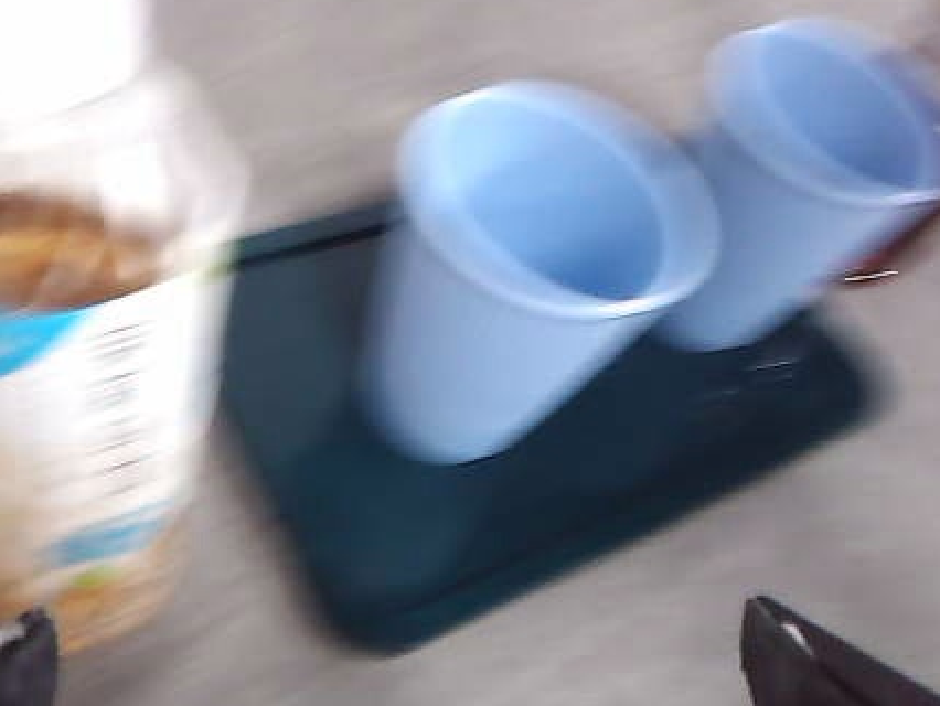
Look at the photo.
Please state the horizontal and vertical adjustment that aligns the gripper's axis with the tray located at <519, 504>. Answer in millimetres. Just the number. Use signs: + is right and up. [40, -89]
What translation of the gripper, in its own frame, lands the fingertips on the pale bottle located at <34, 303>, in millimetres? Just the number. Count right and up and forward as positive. [-57, 31, 42]
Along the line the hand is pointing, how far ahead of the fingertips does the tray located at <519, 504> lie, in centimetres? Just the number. 21.2
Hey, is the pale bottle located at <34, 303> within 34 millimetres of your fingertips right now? nope
